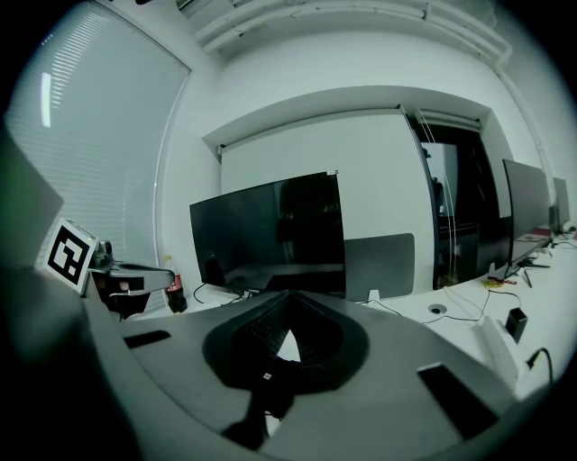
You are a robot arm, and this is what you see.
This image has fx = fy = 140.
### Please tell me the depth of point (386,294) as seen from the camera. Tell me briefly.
The range from the camera to point (386,294) is 421 mm.

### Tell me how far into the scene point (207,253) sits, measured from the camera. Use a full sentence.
As far as I can tell, point (207,253) is 544 mm from the camera.

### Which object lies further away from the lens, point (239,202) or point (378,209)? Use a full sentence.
Ranking point (239,202) and point (378,209) by depth, the farther comes out as point (378,209).

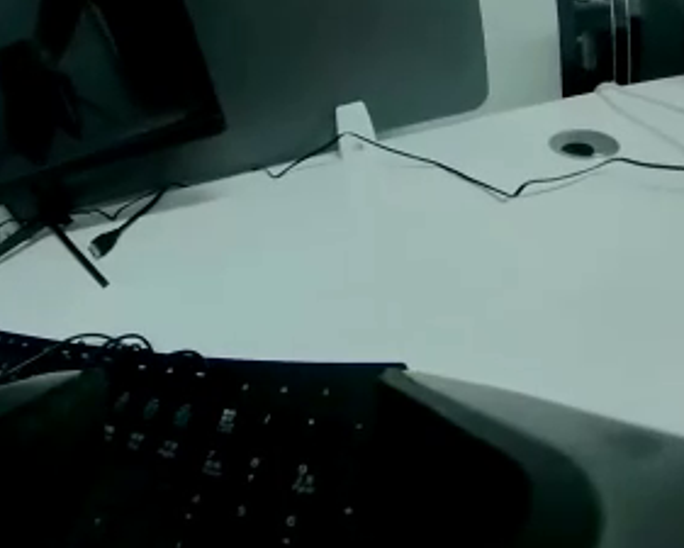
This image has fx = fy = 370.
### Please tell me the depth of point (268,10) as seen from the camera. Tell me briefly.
The range from the camera to point (268,10) is 305 mm.

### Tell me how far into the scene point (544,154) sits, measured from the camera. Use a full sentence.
As far as I can tell, point (544,154) is 335 mm from the camera.

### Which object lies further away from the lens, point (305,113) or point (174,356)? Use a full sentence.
Ranking point (305,113) and point (174,356) by depth, the farther comes out as point (305,113).

